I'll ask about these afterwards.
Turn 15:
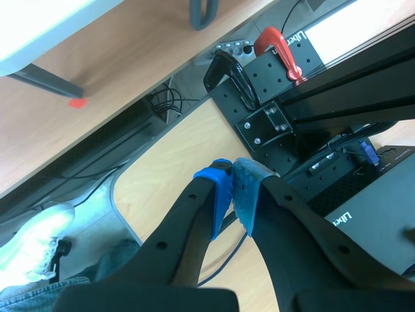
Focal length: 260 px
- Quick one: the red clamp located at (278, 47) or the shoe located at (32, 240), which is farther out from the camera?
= shoe
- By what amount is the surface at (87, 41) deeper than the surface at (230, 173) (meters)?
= 0.290
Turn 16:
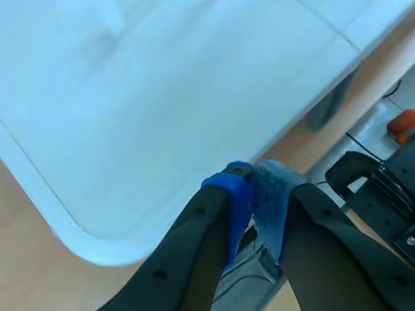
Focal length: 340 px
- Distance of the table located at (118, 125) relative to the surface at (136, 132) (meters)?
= 0.018
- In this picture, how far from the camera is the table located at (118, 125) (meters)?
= 0.284
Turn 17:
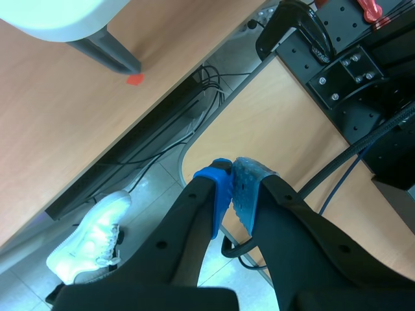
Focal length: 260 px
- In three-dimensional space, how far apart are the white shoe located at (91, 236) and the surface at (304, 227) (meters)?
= 0.722
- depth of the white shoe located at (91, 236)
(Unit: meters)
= 0.681
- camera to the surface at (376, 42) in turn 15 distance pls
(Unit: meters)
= 0.170
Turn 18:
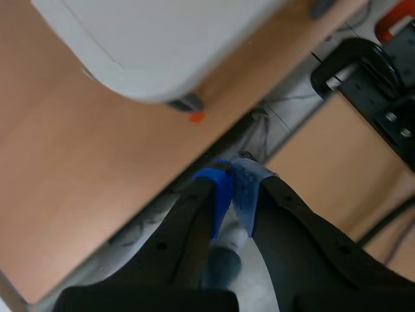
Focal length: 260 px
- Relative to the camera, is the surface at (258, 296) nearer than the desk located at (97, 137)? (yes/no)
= No.
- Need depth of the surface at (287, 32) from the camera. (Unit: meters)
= 0.395
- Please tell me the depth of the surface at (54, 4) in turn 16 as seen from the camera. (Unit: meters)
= 0.320
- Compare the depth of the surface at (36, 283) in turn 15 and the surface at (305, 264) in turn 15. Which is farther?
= surface at (36, 283) in turn 15
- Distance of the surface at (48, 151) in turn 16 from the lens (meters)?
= 0.293
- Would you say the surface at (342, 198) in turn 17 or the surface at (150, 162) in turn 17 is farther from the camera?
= surface at (150, 162) in turn 17
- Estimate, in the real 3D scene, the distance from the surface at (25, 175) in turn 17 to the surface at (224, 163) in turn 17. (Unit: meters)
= 0.440
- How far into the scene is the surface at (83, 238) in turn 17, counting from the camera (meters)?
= 0.683
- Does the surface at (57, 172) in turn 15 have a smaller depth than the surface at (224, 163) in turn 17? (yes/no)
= No.
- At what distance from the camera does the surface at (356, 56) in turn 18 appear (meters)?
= 0.365
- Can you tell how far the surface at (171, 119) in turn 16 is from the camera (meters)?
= 0.275
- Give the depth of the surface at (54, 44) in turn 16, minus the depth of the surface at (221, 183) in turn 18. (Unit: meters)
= 0.201
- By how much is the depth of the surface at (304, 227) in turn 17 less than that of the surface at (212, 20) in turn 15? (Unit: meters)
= 0.339
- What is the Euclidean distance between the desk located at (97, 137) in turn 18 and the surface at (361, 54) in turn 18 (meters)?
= 0.439
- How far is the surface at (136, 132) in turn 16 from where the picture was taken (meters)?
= 0.279
